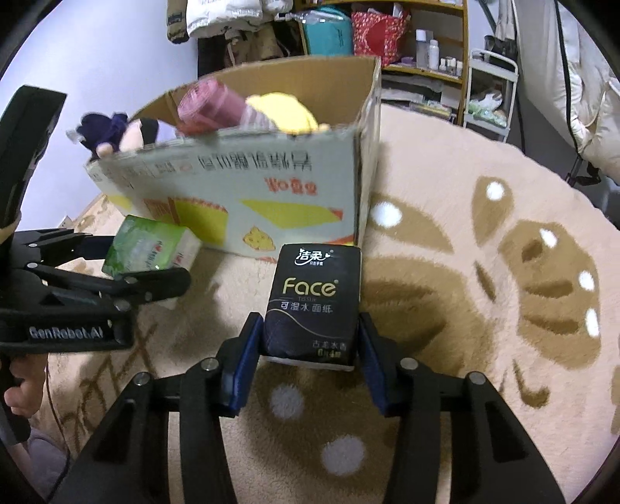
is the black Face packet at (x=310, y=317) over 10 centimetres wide No.
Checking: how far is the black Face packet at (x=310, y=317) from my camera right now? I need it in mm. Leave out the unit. 111
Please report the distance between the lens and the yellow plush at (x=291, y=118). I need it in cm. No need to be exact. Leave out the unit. 17
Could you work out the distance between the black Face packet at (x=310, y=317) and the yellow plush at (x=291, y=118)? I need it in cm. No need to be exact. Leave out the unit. 15
